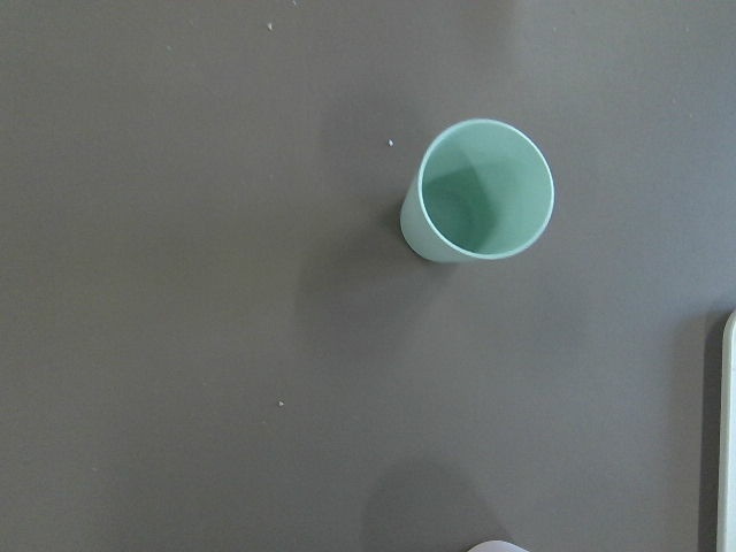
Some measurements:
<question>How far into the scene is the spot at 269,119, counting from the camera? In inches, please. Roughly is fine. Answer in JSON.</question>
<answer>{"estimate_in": 14}</answer>
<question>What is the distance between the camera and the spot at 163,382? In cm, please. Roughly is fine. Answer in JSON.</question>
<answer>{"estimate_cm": 32}</answer>
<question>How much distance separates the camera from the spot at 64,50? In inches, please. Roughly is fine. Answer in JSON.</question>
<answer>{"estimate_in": 13}</answer>
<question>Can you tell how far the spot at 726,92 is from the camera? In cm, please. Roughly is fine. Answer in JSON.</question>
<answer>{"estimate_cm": 42}</answer>
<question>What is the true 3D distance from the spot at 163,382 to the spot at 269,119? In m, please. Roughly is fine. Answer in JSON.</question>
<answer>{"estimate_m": 0.18}</answer>
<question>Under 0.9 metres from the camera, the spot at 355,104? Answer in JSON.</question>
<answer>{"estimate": true}</answer>
